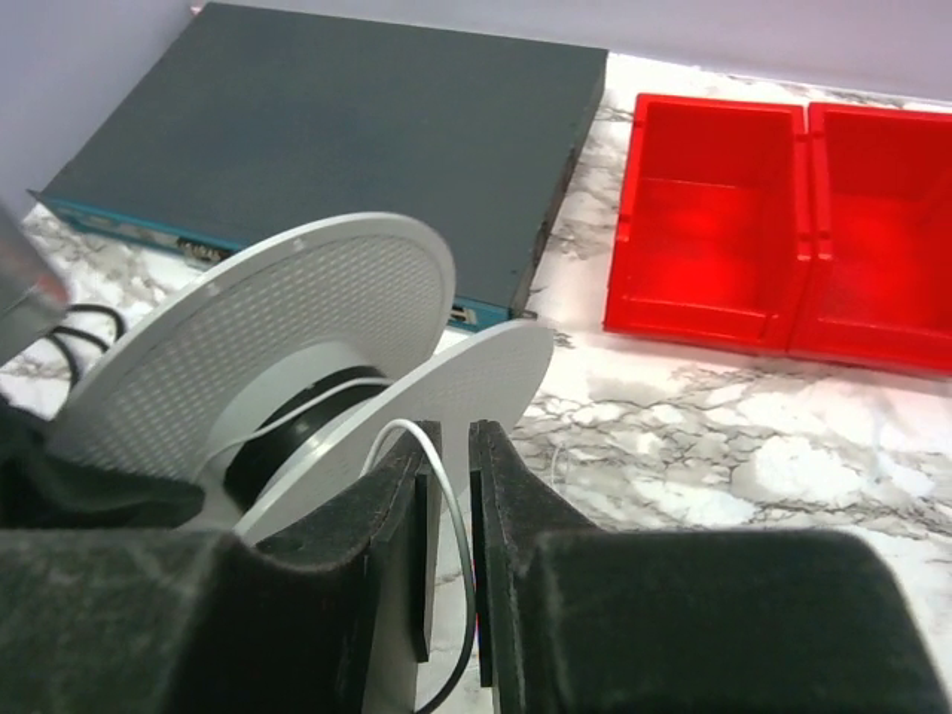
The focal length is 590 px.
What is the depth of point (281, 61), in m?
0.56
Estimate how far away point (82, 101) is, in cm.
63.8
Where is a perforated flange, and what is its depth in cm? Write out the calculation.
Pixel: (365, 281)
Endpoints: (50, 444), (448, 253)
Apparent size = √((448 − 50)² + (444 − 253)²) = 441 px
True size ≈ 16.4 cm
Distance = focal length × true size ÷ apparent size = 590 × 16.4 ÷ 441 = 21.9 cm
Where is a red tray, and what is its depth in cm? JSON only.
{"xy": [711, 238], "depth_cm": 46.2}
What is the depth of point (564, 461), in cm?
39.7
